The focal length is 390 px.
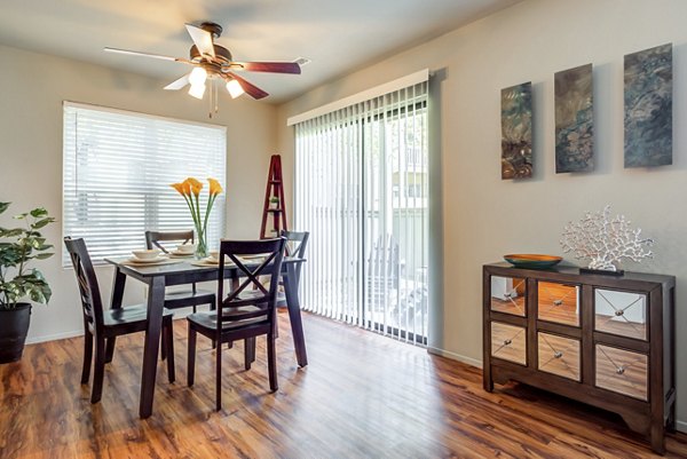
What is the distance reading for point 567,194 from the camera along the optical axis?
7.89 ft

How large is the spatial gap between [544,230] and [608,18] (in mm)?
1258

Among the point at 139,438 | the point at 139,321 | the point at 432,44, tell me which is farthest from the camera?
the point at 432,44

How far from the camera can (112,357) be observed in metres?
2.99

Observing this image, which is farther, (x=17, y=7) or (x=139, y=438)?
(x=17, y=7)

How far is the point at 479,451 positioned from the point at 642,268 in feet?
4.31

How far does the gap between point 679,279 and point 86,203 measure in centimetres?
451

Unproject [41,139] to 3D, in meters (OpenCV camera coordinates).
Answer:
(-2.67, -0.80, 3.46)

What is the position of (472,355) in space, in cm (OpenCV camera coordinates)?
(96, 94, 291)

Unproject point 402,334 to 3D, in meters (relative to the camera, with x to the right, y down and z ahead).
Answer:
(0.51, 0.92, 3.41)

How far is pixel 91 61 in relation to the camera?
3609 millimetres

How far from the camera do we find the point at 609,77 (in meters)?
2.21

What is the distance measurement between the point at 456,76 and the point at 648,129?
136 cm

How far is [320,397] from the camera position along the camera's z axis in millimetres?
2385

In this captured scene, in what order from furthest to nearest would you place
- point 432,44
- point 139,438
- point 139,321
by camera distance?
point 432,44
point 139,321
point 139,438

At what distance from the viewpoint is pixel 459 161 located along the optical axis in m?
2.97

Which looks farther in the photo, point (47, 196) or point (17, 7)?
point (47, 196)

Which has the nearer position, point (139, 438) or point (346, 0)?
point (139, 438)

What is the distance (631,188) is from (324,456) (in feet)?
6.98

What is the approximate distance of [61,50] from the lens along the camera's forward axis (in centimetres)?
337

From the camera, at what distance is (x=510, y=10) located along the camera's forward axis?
265 centimetres

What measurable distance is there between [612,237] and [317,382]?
6.44ft

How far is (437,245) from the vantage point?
312 cm
